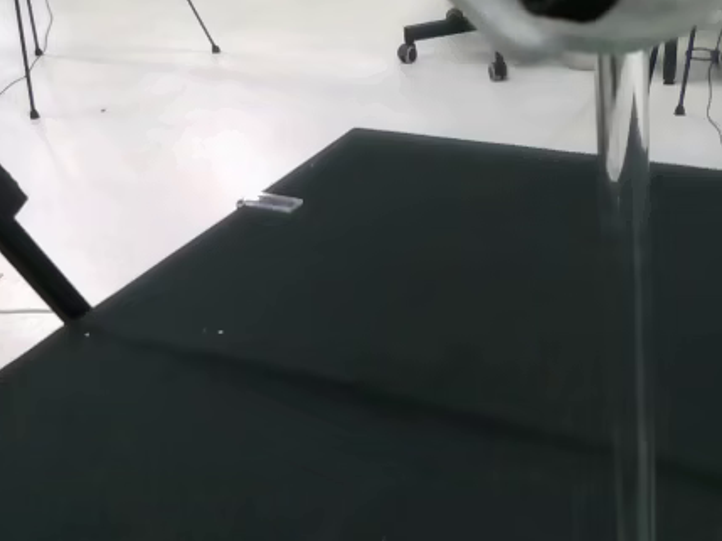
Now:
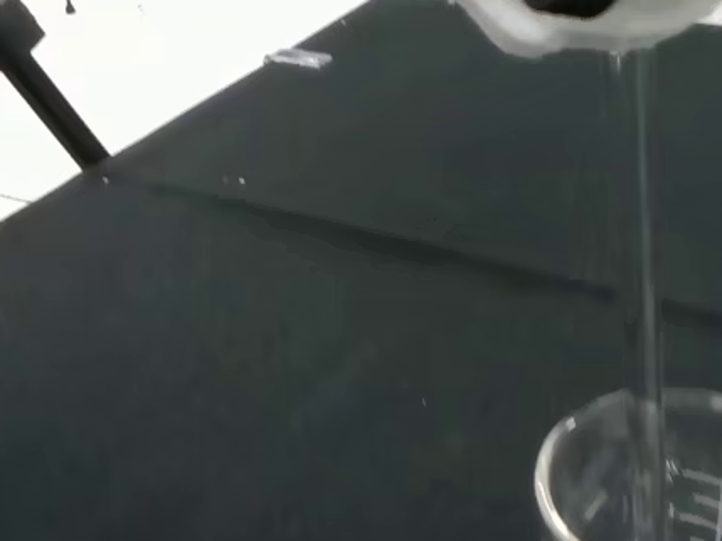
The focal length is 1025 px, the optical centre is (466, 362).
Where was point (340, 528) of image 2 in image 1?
out of view
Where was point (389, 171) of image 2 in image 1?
[361, 318]
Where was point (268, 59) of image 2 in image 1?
[241, 204]
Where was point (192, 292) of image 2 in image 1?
[176, 451]
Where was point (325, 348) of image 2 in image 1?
[306, 505]
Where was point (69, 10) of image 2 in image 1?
[34, 116]
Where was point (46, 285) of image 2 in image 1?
[32, 448]
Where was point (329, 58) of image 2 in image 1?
[299, 202]
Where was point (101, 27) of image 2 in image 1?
[67, 136]
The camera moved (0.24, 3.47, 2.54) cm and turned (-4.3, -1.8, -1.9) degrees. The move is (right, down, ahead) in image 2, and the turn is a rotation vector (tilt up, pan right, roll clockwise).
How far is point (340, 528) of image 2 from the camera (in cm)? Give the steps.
Same point in image 1: out of view, so can't triangulate
Depth ≈ 37.1 cm
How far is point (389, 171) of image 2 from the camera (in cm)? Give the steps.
Same point in image 1: (361, 318)
Lens distortion: small
Corrected for the turn = (361, 318) rotated by (4.3, 1.8, 1.9) degrees = (396, 238)
Shift in y = 238 - 171 = 67 px
Pixels from centre = 238 - 362 = -124 px
Depth = (focal length * move down - pixels from centre * move ahead) / shift = (1025 * 3.47 - (-124) * 2.54) / 67 = (3556.75 - (-314.96)) / 67 = 3871.71 / 67 = 57.8 cm
